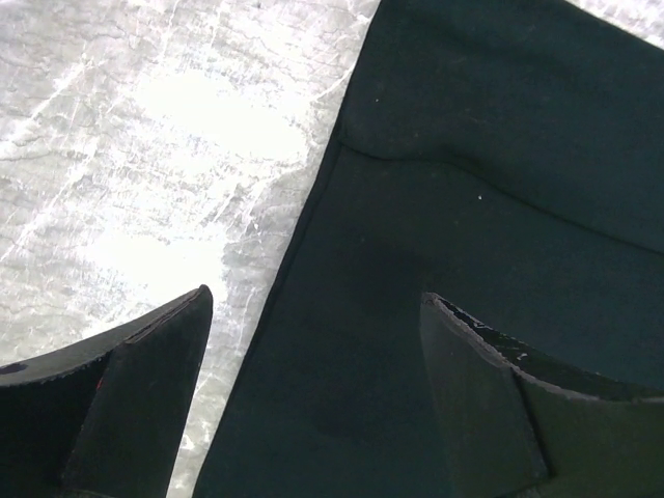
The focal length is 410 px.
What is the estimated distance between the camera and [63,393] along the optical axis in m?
0.069

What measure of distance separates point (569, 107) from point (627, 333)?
166 millimetres

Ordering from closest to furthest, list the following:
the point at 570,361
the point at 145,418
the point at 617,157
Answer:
the point at 145,418
the point at 617,157
the point at 570,361

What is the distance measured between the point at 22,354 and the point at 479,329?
0.851ft

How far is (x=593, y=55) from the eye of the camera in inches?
9.79

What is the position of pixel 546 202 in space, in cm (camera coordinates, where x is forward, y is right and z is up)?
(26.2, 14.0, 3.2)

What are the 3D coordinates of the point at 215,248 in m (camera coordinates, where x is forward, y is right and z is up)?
(0.241, -0.068, 0.002)

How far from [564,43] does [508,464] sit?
0.263 metres

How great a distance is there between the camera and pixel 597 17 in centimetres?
24.5

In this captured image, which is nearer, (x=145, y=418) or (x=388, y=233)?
(x=145, y=418)

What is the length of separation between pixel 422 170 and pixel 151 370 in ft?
0.642

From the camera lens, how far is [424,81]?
0.238 m

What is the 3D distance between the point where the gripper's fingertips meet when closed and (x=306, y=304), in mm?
106

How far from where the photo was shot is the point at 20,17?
20.8 centimetres

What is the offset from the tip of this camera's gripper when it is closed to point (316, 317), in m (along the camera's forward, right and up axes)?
(0.107, -0.003, -0.024)

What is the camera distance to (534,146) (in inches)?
9.99

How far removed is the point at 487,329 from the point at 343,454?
0.685 ft

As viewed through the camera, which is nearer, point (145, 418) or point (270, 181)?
point (145, 418)

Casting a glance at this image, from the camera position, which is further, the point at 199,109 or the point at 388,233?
the point at 388,233

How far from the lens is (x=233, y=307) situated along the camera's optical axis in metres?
0.249

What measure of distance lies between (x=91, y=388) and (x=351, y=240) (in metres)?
0.187

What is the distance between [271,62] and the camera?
0.748 ft

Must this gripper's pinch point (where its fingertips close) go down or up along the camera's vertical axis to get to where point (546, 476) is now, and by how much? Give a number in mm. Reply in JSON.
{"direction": "down", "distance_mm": 19}

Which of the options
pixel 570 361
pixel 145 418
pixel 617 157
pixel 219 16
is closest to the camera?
pixel 145 418

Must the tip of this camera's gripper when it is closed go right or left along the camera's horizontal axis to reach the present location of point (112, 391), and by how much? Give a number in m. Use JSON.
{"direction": "left", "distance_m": 0.039}

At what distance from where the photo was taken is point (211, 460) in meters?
0.263

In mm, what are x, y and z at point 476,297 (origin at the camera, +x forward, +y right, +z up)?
(268, 97, -30)
